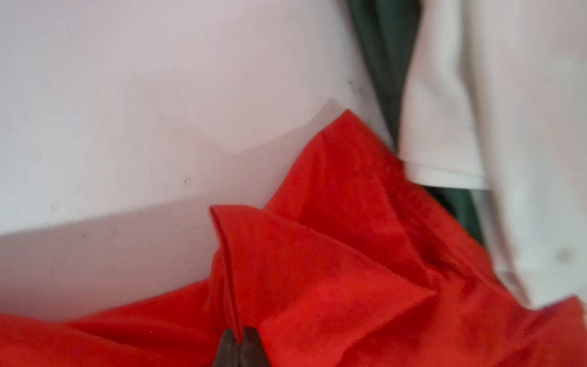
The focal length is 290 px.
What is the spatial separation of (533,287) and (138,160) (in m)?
0.204

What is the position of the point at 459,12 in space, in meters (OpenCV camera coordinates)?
(0.070, -0.070, 0.141)

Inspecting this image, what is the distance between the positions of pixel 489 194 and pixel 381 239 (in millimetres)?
55

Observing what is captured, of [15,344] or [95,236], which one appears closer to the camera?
[15,344]

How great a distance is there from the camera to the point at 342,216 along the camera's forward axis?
15.6 cm

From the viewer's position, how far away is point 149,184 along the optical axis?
0.502ft

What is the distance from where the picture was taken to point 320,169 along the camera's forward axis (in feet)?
0.527

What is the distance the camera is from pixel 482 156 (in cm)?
15.2

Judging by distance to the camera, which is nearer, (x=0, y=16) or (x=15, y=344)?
(x=15, y=344)

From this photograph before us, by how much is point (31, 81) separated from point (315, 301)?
0.637 feet

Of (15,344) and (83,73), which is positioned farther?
(83,73)

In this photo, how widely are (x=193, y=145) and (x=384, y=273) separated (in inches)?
4.59

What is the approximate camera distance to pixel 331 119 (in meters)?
0.177

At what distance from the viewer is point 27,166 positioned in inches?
5.48

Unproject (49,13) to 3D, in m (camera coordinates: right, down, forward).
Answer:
(-0.148, -0.098, 0.150)

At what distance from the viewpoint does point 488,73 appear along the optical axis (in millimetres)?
145

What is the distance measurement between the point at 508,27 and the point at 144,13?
0.187m

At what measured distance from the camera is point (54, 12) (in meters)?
0.151

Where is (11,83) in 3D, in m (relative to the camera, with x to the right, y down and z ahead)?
(-0.165, -0.056, 0.142)

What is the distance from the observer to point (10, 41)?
0.144 metres

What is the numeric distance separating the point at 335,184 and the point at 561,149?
9.8 cm
